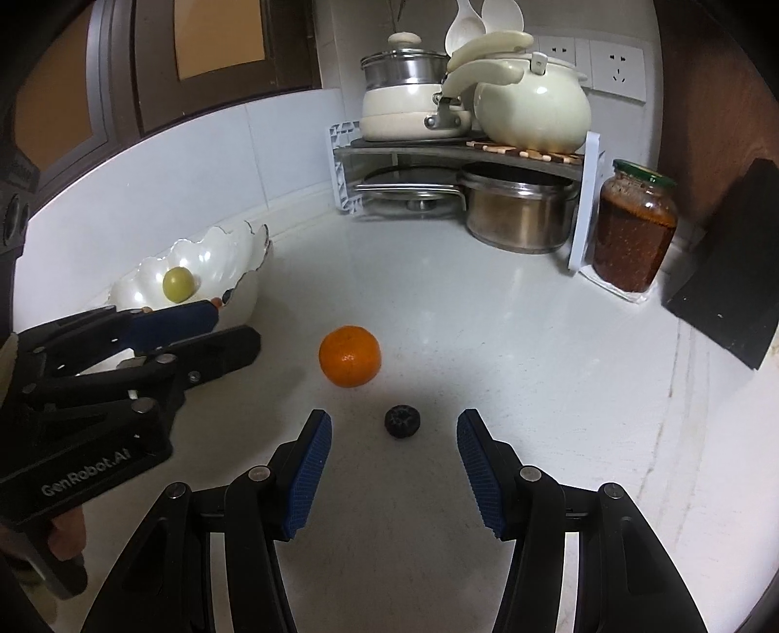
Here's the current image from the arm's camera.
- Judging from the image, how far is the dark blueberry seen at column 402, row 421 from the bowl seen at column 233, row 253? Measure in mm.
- 312 millimetres
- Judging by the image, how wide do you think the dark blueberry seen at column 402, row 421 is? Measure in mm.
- 23 millimetres
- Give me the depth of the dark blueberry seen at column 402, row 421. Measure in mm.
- 176 millimetres
